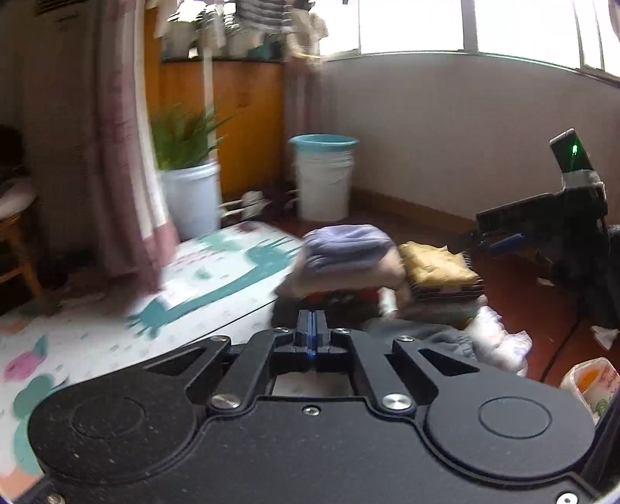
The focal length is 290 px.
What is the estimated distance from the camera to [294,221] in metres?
1.603

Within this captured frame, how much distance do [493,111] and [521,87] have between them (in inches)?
8.40

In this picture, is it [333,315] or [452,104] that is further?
[452,104]

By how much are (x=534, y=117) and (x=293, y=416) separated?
60.14 inches

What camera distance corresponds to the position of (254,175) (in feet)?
6.181

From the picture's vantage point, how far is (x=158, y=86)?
1.232m

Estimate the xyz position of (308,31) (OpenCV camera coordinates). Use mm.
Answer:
(-18, -1373, 1423)

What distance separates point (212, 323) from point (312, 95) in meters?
1.642

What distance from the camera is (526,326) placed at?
76.6 cm

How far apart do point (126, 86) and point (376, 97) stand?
1388mm

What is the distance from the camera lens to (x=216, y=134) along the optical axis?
1584 millimetres

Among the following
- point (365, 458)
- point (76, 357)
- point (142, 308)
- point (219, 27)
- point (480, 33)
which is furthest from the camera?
point (219, 27)

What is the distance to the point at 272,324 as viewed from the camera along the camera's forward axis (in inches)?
28.77

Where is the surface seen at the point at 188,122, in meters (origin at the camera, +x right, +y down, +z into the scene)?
(-0.668, -0.700, 1.357)

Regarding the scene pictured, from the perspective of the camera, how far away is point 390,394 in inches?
2.45

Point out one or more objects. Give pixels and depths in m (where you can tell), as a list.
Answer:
- crumpled white-pink garment (500, 341): 0.548 m
- pink curtain (128, 175): 0.689 m
- wooden stool (19, 248)
- potted plant (190, 194): 1.302 m
- play mat (97, 337): 0.716 m
- plastic tub (589, 380)

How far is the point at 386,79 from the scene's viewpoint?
1.452 m

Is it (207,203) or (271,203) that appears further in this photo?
(271,203)
